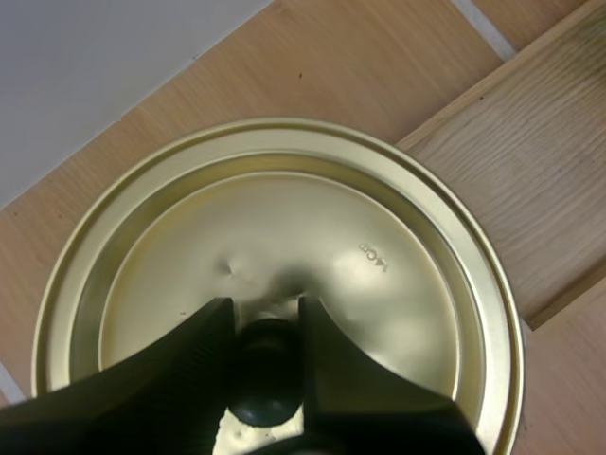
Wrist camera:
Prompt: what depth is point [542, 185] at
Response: 26.0 centimetres, roughly.

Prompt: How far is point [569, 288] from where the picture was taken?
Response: The camera is 25.5 centimetres from point [569, 288].

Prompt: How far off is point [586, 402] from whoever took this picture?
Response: The depth is 25.8 centimetres.

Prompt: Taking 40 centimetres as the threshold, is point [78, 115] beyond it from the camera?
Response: no

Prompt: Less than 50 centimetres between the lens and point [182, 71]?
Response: yes

